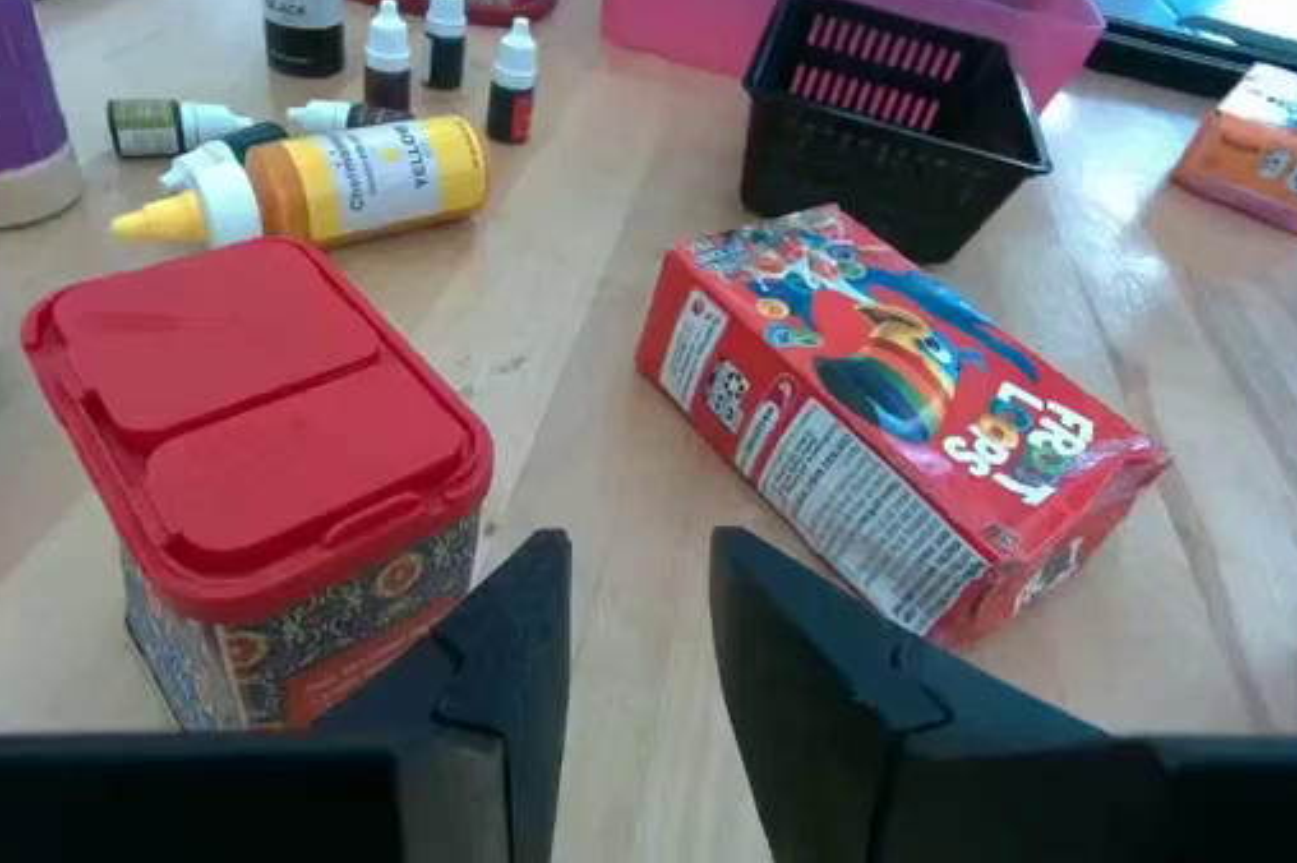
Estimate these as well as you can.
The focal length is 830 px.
### Which way should the gripper drift, right or left, to bump into the red lid?
A: right
B: left
B

### Panning which way, left or right, would be a mistake if you want the red lid centred in the shot?
A: right
B: left
A

